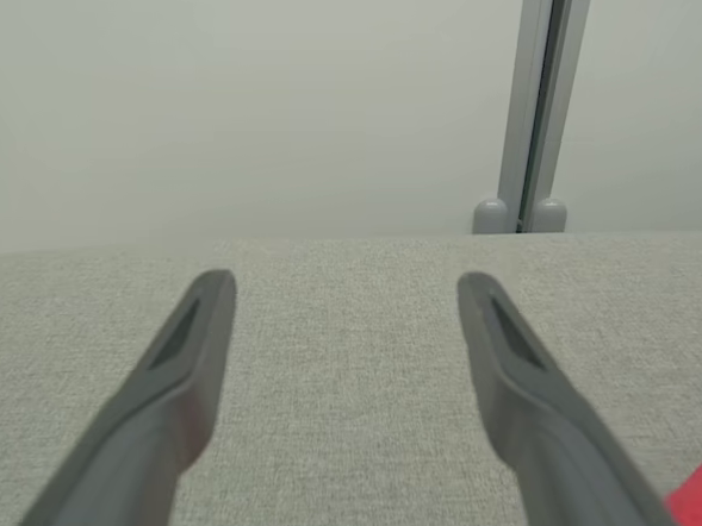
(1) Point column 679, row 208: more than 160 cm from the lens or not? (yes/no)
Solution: no
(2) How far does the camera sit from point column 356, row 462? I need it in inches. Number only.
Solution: 9.0
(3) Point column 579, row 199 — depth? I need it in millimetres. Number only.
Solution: 691
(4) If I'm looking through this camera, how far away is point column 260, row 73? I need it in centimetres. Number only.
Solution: 61.7
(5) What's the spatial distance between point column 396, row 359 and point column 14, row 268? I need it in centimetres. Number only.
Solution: 27.9
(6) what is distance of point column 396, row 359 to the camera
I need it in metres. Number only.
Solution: 0.280
